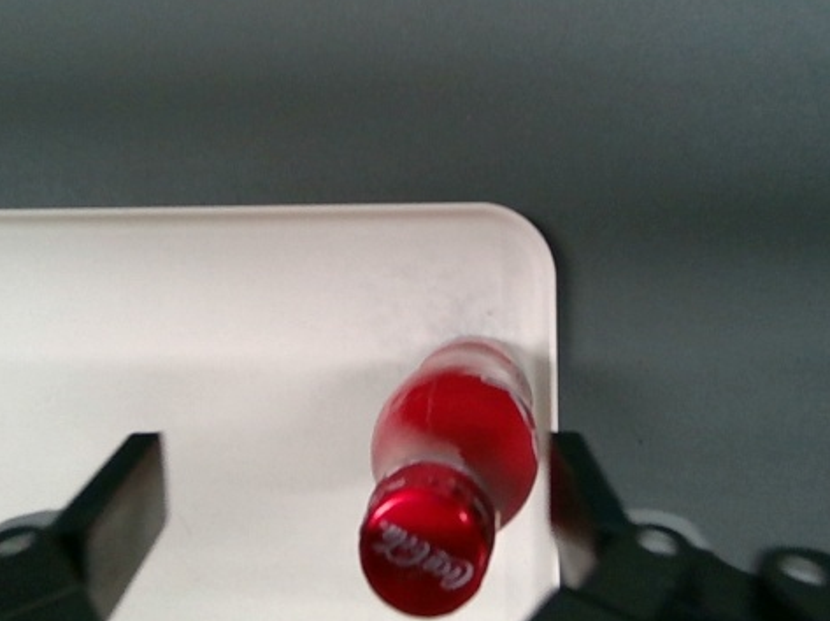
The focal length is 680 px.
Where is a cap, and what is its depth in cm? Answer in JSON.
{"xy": [427, 532], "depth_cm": 14.5}
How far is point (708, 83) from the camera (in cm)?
31.4
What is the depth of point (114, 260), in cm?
35.0
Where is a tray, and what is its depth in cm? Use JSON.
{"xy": [2, 342], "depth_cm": 35.5}
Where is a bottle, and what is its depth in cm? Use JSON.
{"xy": [455, 442], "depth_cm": 18.8}
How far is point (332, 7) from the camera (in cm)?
34.4
